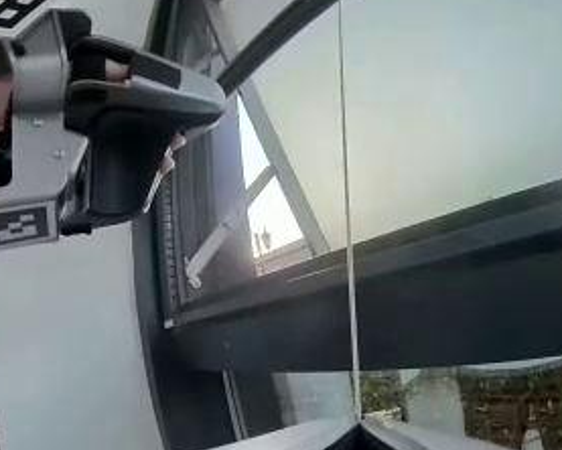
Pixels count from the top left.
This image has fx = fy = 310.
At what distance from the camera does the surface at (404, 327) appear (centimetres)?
19
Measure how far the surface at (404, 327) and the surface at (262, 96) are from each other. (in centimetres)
68
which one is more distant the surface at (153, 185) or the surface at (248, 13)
surface at (248, 13)
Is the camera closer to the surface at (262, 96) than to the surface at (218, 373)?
No.
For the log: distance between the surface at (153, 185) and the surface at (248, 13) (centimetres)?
67
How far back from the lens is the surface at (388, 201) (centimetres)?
59
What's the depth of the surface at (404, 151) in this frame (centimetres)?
54
